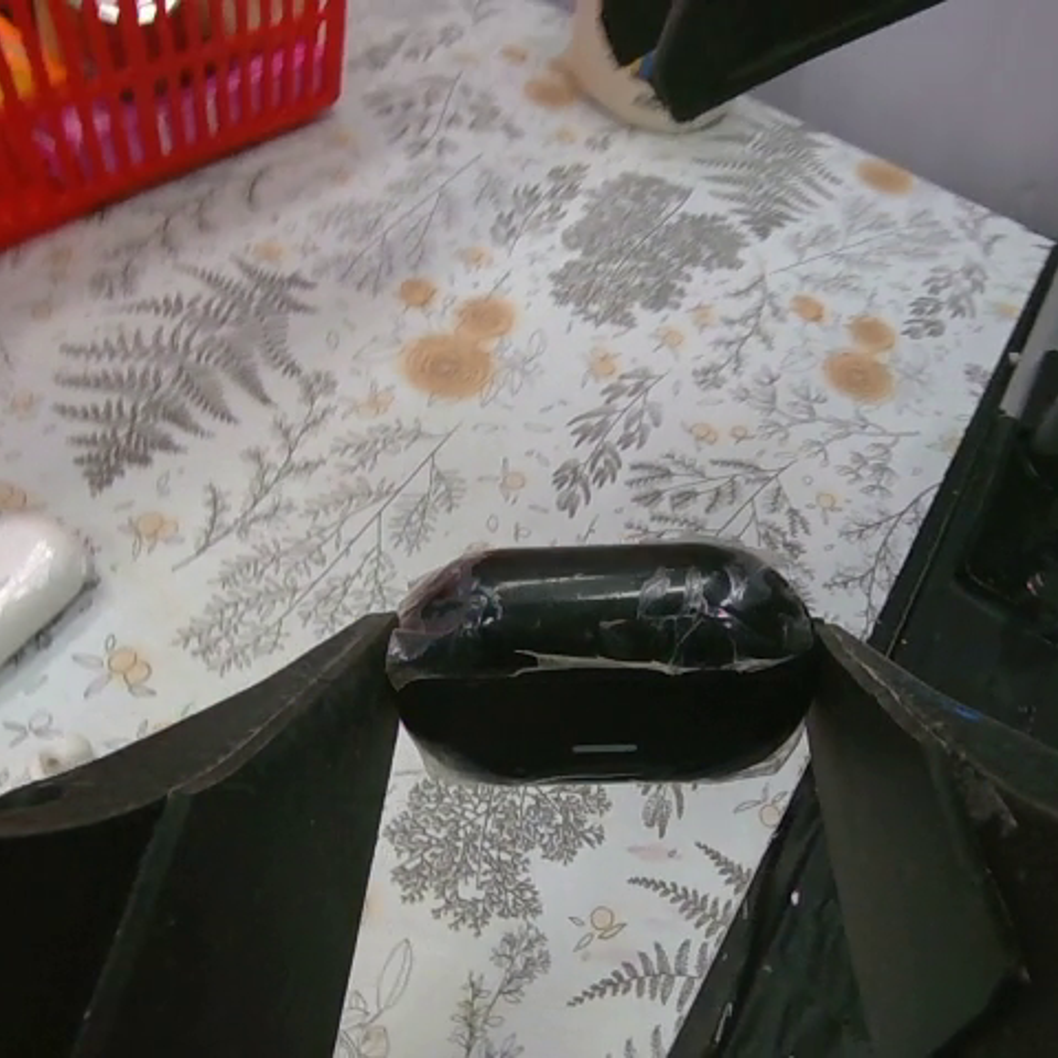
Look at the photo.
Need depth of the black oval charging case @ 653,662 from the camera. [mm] 124
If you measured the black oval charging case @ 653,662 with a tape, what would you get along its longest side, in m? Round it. 0.06
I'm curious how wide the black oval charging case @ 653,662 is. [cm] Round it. 4
